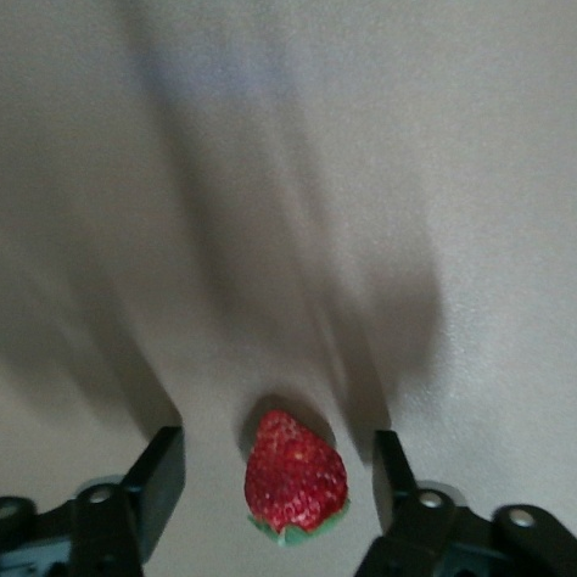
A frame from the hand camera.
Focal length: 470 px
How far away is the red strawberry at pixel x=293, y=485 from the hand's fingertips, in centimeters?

about 3.4 centimeters

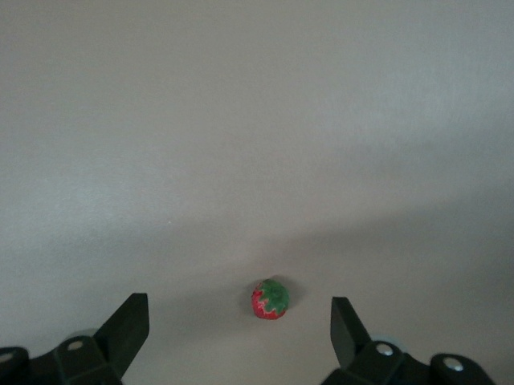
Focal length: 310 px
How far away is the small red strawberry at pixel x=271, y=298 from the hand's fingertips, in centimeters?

about 8.9 centimeters

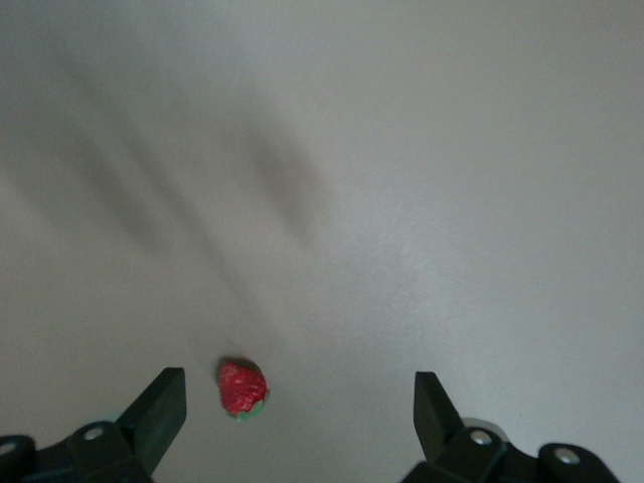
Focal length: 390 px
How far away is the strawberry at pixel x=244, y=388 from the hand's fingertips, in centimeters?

about 9.7 centimeters

